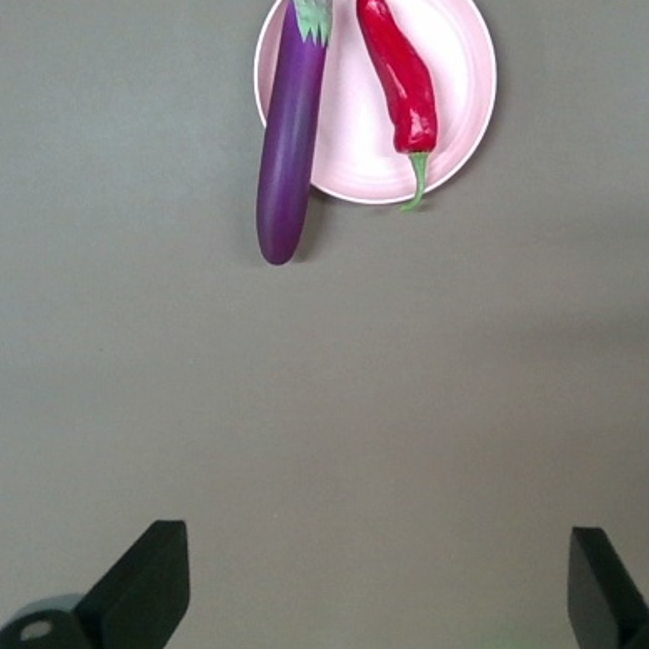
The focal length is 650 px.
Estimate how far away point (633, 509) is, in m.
0.638
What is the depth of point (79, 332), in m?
0.612
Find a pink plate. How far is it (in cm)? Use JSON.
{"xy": [360, 169], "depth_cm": 56.2}
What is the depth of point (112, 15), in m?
0.546
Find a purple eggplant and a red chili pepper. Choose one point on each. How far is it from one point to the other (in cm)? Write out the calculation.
Purple eggplant: at (286, 163), depth ≈ 50.7 cm
Red chili pepper: at (402, 69), depth ≈ 51.0 cm
Offset in the image plane ≈ 11.7 cm
Depth offset = 51.0 − 50.7 = 0.3 cm
Distance = √(offset in the image plane² + depth offset²) = √(11.7² + 0.3²) = 11.7 cm
